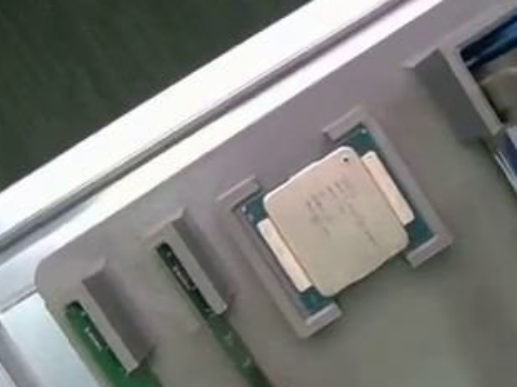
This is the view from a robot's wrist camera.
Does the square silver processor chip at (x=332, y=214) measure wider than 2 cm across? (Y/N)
Y
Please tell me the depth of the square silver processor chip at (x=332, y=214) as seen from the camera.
Somewhere near 0.230 m.
